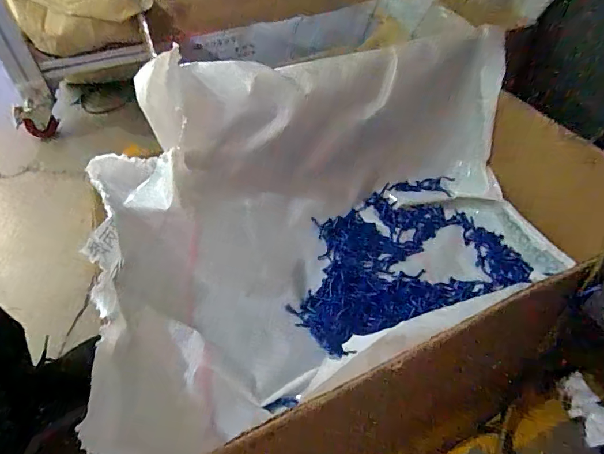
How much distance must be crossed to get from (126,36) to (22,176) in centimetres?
41.5

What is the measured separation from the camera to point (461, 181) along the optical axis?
730 millimetres

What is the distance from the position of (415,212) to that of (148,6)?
709mm

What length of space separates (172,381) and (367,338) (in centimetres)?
20.3

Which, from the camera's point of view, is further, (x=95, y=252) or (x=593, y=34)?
(x=593, y=34)

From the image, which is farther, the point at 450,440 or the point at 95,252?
the point at 450,440

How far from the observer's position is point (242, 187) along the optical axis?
63.0cm

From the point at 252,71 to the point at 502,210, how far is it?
1.583 feet

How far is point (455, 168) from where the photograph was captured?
74.2 cm

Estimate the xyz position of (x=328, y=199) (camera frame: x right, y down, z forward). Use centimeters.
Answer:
(4.8, -5.1, 71.3)

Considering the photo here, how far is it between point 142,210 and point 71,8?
0.512m

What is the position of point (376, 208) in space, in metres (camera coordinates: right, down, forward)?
(0.138, -0.035, 0.736)

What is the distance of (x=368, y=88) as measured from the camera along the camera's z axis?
60.5 centimetres

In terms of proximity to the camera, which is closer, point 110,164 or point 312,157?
point 110,164

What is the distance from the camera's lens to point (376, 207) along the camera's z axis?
736mm

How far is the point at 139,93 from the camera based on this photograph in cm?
50.3

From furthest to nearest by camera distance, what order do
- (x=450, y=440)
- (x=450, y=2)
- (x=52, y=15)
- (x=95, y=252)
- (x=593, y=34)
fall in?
(x=450, y=2)
(x=52, y=15)
(x=593, y=34)
(x=450, y=440)
(x=95, y=252)

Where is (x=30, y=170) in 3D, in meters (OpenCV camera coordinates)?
(-0.653, -0.136, 0.922)

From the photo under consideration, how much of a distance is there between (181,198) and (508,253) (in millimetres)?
535

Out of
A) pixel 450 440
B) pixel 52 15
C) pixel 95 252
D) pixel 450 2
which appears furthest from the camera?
pixel 450 2

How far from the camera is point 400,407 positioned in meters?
0.505

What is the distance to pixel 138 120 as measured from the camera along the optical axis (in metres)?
1.072

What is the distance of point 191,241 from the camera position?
0.548 meters
